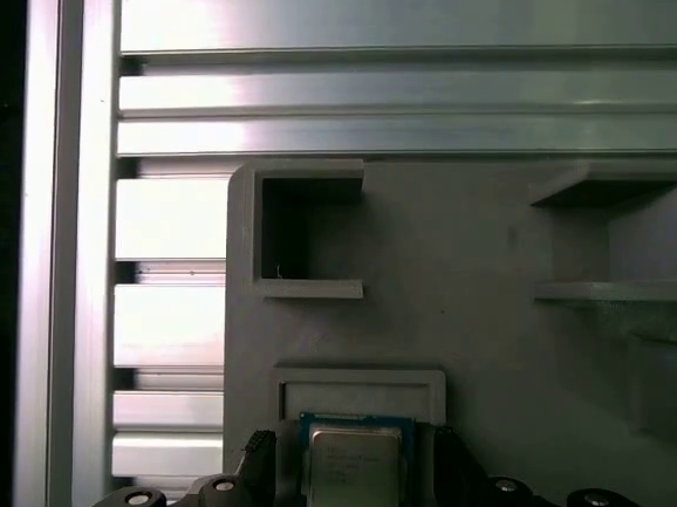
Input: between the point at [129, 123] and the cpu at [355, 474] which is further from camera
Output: The point at [129, 123] lies farther out.
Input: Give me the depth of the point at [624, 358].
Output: It's roughly 16.1 cm from the lens.
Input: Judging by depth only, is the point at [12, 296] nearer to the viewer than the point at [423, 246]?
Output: no
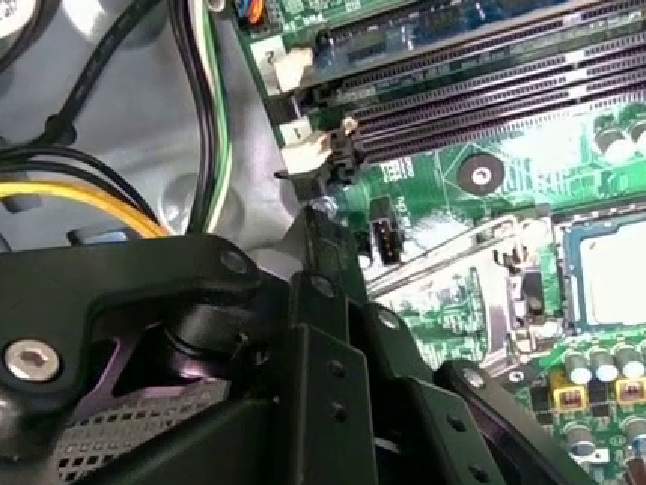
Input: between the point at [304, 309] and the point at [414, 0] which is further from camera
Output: The point at [414, 0] lies farther out.
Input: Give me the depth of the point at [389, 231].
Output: It's roughly 16.7 cm from the lens.
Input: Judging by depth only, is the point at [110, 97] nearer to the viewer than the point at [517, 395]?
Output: yes
